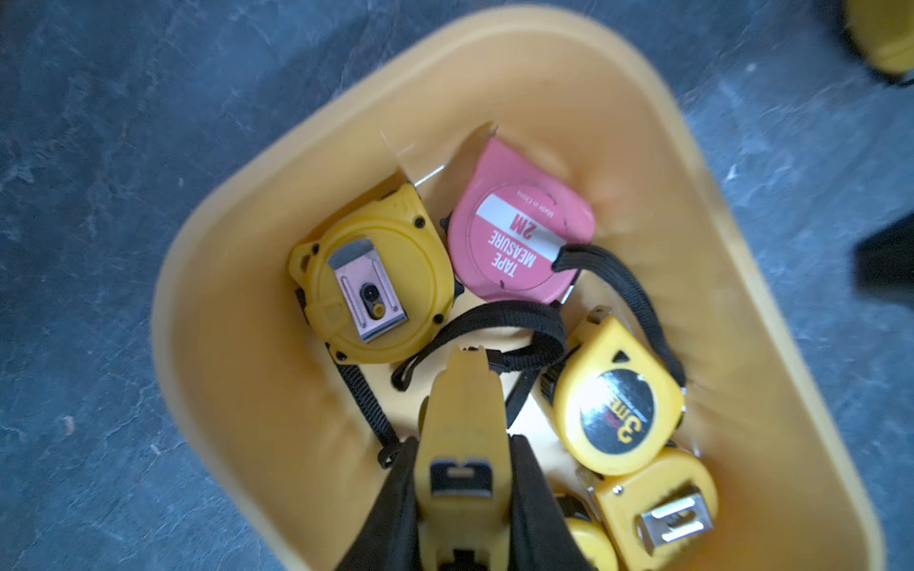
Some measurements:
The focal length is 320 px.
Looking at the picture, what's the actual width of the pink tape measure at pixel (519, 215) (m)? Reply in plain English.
Side to side, the width of the pink tape measure at pixel (519, 215) is about 0.046 meters.

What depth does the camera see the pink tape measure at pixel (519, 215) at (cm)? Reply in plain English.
The distance between the lens and the pink tape measure at pixel (519, 215) is 13.1 centimeters.

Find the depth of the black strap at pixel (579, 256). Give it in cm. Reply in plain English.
The camera sees the black strap at pixel (579, 256) at a depth of 13.2 centimeters.

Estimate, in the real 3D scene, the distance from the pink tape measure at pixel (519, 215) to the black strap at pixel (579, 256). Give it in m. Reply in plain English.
The black strap at pixel (579, 256) lies at a distance from the pink tape measure at pixel (519, 215) of about 0.030 meters.

